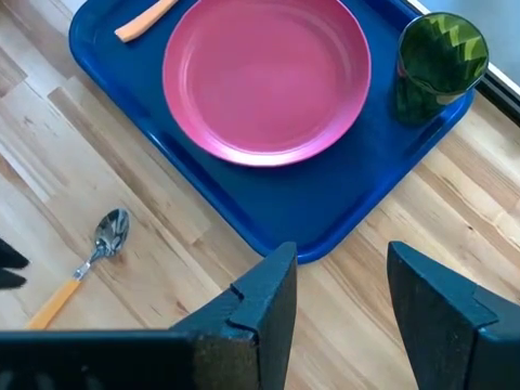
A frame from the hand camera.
Operator: What would it take, sideways and vertically, for the arm to point at the cup?
Robot: 0.133 m right, then 0.056 m up
Operator: Where does the spoon @ (113,228) sit laterally compared with the fingertips?
Robot: 0.249 m left
